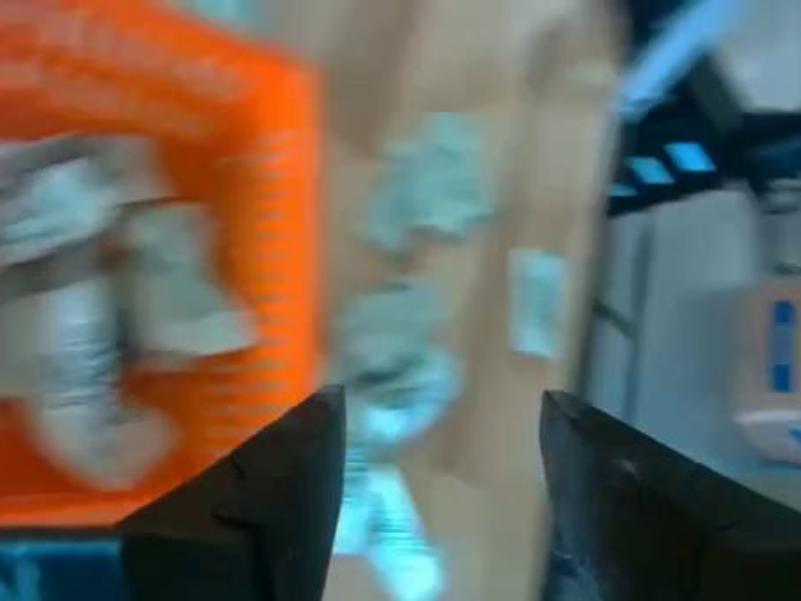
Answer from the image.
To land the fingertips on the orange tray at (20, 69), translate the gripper 12.4 cm left, 6.9 cm up and 8.7 cm forward.
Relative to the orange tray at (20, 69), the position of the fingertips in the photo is lower.
